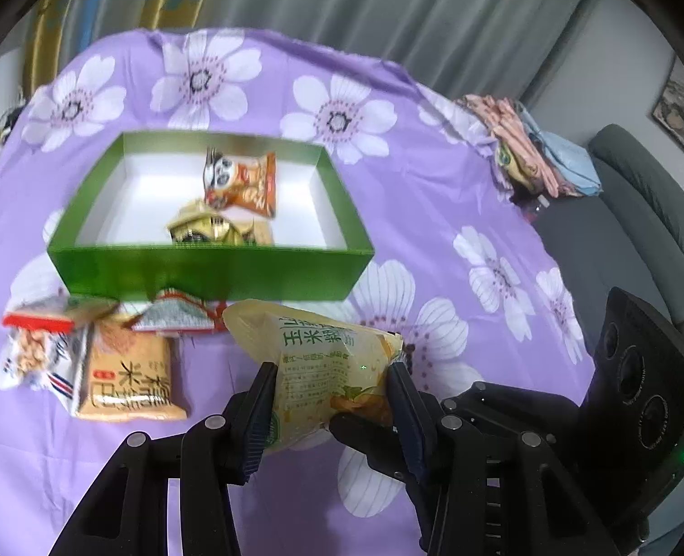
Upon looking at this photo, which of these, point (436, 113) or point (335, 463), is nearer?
point (335, 463)

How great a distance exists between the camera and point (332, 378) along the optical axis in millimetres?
115

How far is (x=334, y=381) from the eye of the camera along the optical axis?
116 mm

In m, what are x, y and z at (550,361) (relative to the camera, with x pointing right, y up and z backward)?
(0.374, -0.141, -0.380)

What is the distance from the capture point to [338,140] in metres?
0.529

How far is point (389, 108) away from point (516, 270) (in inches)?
17.72

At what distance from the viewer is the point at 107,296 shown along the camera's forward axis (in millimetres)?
172

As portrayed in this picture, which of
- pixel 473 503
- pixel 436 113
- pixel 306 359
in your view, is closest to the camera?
pixel 473 503

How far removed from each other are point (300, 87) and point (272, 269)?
0.456 meters

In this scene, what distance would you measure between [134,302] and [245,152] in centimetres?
22.4

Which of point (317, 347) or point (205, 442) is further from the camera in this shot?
point (317, 347)

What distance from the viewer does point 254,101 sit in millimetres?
453

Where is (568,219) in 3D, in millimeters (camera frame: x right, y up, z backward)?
(647, 180, -592)

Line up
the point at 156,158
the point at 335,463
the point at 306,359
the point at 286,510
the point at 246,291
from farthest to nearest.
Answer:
the point at 156,158, the point at 246,291, the point at 335,463, the point at 286,510, the point at 306,359

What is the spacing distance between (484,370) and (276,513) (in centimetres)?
26.9

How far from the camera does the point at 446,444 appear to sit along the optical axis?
2.69 inches

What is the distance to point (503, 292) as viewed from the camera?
0.428 meters

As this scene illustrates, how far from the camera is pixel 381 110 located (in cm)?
52.0

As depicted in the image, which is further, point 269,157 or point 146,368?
point 269,157

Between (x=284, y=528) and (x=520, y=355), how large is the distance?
1.232 ft

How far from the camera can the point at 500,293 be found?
418 mm

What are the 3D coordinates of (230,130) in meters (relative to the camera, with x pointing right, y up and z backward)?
(-0.215, 0.294, -0.465)

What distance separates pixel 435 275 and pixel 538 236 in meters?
0.514
